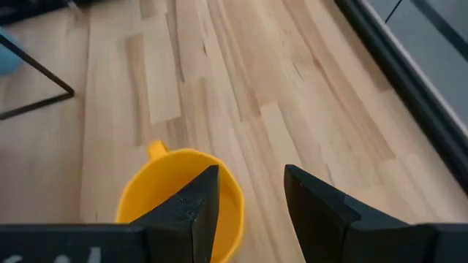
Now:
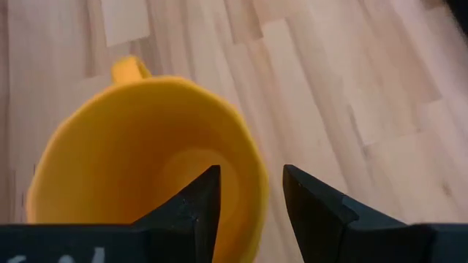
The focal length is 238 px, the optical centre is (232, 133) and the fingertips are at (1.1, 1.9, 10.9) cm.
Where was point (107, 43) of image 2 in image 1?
[151, 121]
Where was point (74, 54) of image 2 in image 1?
[128, 130]
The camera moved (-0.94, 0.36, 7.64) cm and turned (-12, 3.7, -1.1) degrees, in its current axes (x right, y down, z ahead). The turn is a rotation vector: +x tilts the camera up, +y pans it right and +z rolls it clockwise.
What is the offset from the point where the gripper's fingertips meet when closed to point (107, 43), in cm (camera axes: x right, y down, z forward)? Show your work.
In image 1: (151, 121)
Lens distortion: small
Corrected for the turn = (151, 121) rotated by (12, -3.7, 1.1) degrees = (131, 67)
Parallax in x = 131 - 107 = 24 px
Pixels from centre = 131 - 232 = -101 px
Depth = (focal length * move right - pixels from centre * move ahead) / parallax = (238 * (-0.94) - (-101) * 7.64) / 24 = (-223.72 - (-771.64)) / 24 = 547.92 / 24 = 22.8 cm
Right of the camera = (x - centre x) * depth / focal length = (107 - 232) * 22.8 / 238 = -12.0 cm
Down from the camera = (y - centre y) * depth / focal length = (43 - 133) * 22.8 / 238 = -8.6 cm
Offset = (right, down, depth) - fingertips = (-12.0, -8.6, 22.8) - (1.1, 1.9, 10.9) = (-13.1, -10.5, 11.9) cm
Is that point where the fingertips would close? no
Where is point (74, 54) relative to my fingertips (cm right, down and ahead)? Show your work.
In image 1: (128, 130)
Lens distortion: small
Corrected for the turn = (128, 130) rotated by (12, -3.7, 1.1) degrees = (107, 76)
Parallax in x = 107 - 74 = 33 px
Pixels from centre = 107 - 232 = -125 px
Depth = (focal length * move right - pixels from centre * move ahead) / parallax = (238 * (-0.94) - (-125) * 7.64) / 33 = (-223.72 - (-955)) / 33 = 731.28 / 33 = 22.2 cm
Right of the camera: about -14.9 cm
Down from the camera: about -7.5 cm
Offset = (right, down, depth) - fingertips = (-14.9, -7.5, 22.2) - (1.1, 1.9, 10.9) = (-16.0, -9.4, 11.3) cm
Is that point where the fingertips would close? no
